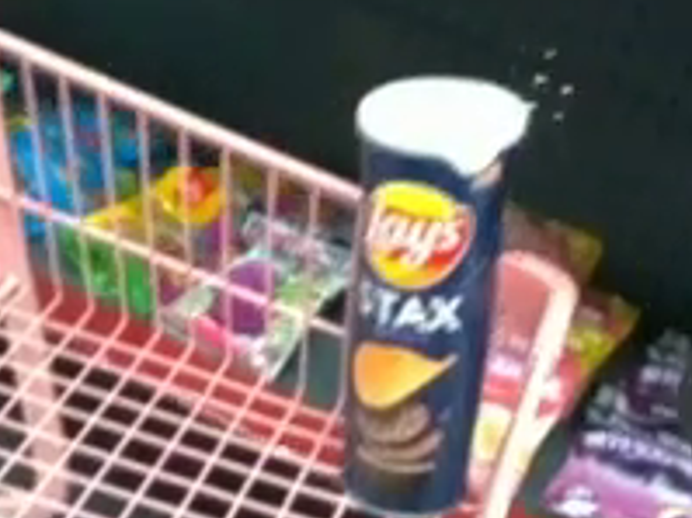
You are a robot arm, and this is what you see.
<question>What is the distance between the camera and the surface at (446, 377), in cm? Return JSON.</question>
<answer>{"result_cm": 53.2}</answer>
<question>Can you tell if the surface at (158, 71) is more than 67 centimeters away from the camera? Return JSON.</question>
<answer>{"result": true}</answer>
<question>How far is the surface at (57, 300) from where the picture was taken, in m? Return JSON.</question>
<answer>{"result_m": 0.837}</answer>
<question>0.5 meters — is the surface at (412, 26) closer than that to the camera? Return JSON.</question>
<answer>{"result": false}</answer>
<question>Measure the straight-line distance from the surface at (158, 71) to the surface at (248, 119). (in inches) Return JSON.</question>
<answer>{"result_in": 3.9}</answer>
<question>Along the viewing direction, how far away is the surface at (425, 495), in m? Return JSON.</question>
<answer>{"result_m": 0.566}</answer>
